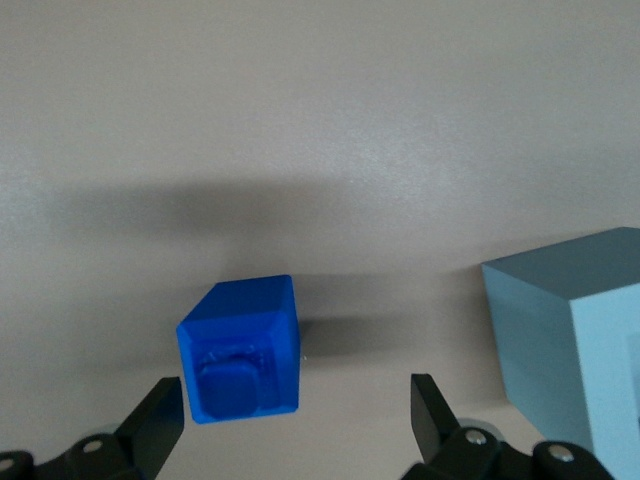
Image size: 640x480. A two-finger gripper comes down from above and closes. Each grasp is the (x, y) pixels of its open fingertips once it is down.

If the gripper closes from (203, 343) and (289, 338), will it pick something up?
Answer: No

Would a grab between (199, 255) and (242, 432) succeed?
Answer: Yes

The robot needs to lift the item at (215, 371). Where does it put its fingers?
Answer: [[175, 353], [317, 335]]

